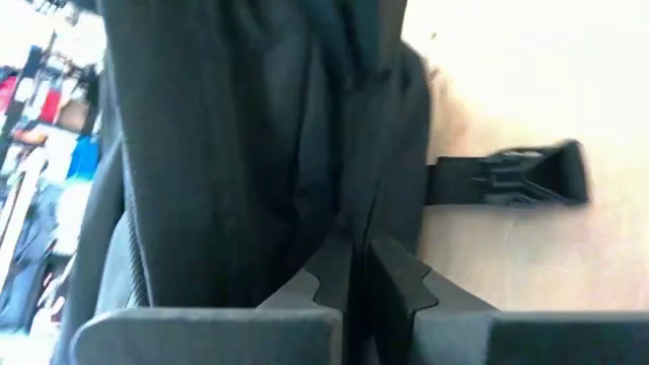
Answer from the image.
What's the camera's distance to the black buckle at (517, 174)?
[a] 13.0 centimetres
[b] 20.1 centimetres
[a]
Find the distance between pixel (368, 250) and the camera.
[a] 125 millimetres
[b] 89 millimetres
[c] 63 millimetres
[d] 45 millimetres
[b]
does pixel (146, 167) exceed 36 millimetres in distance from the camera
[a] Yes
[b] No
[a]
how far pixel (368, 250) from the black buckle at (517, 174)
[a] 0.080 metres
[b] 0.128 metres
[a]
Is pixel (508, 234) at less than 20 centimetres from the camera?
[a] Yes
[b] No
[a]
